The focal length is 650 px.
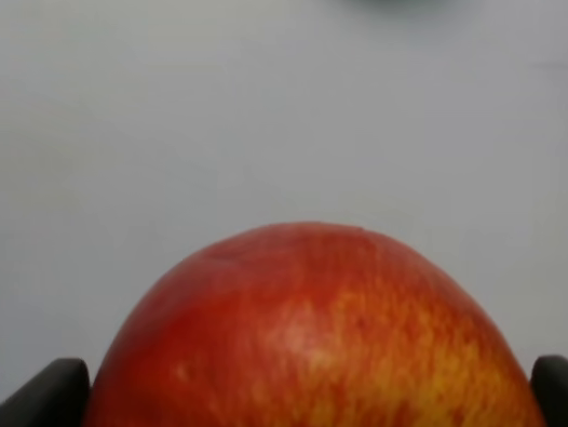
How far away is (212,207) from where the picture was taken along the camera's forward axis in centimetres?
28.5

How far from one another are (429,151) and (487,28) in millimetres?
57

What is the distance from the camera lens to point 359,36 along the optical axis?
0.280 m

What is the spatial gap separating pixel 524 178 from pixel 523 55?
53mm

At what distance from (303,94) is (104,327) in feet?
0.442

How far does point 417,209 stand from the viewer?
0.286m

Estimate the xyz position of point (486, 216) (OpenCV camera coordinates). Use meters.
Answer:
(0.089, 0.001, 0.286)

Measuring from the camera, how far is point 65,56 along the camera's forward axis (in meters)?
0.280

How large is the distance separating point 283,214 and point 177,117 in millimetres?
62

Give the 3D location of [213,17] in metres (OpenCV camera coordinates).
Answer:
(-0.030, -0.084, 0.279)

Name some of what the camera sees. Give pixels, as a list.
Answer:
- apple (313, 361)

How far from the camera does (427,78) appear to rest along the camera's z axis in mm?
281

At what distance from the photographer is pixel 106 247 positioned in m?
0.287

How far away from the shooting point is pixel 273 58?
0.922 ft

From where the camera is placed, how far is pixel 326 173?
28.4 cm
